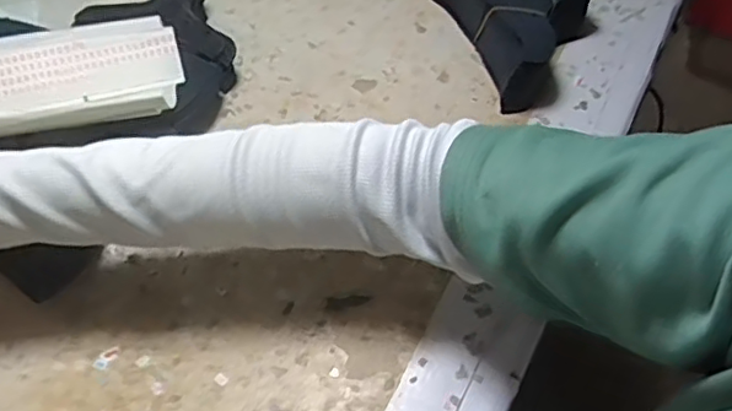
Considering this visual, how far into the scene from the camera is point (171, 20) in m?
0.52

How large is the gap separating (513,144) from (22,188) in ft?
0.78

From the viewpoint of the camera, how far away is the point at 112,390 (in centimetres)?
41.2

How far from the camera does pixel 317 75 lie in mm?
562

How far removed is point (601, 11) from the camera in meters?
0.59

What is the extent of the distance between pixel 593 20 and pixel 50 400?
1.601ft

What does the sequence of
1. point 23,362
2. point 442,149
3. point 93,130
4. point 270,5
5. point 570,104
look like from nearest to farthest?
1. point 442,149
2. point 23,362
3. point 93,130
4. point 570,104
5. point 270,5

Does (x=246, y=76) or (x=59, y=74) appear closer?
(x=59, y=74)

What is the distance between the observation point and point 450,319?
436mm

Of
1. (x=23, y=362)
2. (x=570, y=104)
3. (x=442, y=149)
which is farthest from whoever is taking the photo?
(x=570, y=104)

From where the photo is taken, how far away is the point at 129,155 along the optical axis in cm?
35.8

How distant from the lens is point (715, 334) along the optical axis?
25.4 centimetres

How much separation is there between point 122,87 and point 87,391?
0.20 meters

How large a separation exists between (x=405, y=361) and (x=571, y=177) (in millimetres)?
175

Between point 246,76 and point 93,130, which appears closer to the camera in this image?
point 93,130

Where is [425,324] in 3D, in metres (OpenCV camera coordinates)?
(0.036, 0.072, 0.433)

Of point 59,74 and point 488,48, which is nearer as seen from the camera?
point 59,74

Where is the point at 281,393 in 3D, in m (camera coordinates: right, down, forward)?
(-0.048, 0.107, 0.409)

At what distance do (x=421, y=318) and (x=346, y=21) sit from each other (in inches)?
10.85

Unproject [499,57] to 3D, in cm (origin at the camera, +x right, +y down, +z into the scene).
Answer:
(10.0, -11.2, 52.9)

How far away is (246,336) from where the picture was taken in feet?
1.41

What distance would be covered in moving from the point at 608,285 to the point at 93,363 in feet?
0.97

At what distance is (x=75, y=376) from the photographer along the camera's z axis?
0.42m
